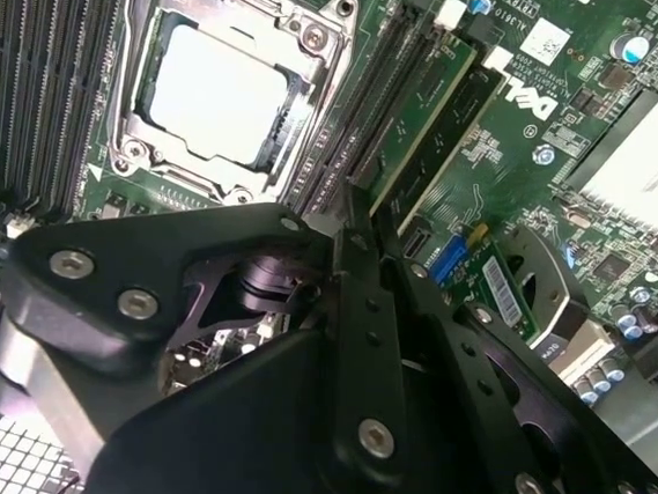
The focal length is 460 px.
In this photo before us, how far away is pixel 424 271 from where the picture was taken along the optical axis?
133mm

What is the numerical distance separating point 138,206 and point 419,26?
0.445 feet

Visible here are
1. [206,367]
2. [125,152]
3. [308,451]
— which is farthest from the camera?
[206,367]

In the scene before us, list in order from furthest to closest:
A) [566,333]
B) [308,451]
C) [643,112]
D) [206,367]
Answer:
[206,367] > [643,112] > [566,333] > [308,451]

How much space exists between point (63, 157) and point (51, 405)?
0.489 ft

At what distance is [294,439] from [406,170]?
0.125 metres

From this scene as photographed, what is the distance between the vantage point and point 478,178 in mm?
185

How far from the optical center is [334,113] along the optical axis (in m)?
0.172

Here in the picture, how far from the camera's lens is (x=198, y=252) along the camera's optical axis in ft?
0.300

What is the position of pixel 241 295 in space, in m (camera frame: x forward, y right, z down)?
(0.111, -0.021, 0.012)

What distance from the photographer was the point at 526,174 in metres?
0.182

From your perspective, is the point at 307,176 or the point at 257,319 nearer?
the point at 257,319

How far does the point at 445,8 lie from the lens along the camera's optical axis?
0.136 metres

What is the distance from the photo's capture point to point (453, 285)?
189 millimetres

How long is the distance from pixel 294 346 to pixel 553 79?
141 millimetres

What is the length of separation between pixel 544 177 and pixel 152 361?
165mm

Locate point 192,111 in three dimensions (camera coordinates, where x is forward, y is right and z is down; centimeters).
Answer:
(16.9, -5.1, -5.0)

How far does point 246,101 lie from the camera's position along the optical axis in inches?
6.52

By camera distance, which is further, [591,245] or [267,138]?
[591,245]

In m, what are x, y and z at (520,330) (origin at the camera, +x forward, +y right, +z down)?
(0.140, 0.059, 0.025)

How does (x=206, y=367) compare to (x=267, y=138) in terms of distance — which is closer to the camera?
(x=267, y=138)

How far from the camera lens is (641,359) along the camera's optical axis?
0.700 ft

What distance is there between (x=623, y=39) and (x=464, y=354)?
13.0cm
